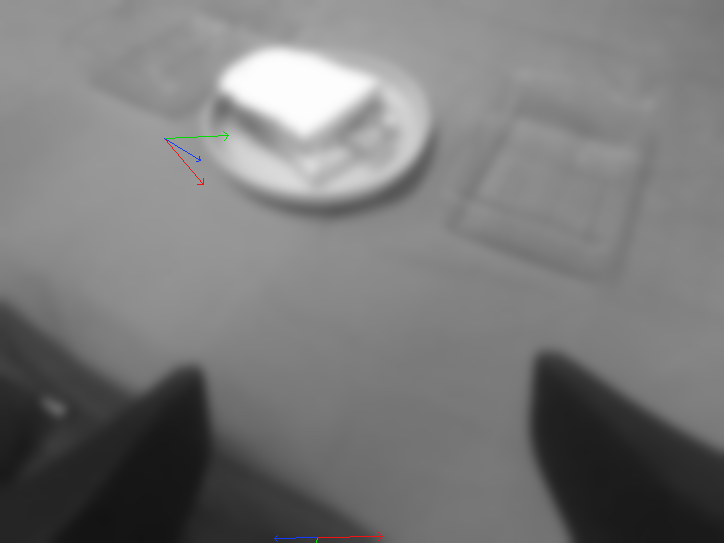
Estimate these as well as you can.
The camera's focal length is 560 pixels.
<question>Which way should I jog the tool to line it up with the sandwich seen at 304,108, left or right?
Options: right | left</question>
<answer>left</answer>
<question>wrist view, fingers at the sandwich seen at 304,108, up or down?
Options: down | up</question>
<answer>up</answer>
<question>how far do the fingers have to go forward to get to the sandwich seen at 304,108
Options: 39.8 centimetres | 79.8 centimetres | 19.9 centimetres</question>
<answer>39.8 centimetres</answer>
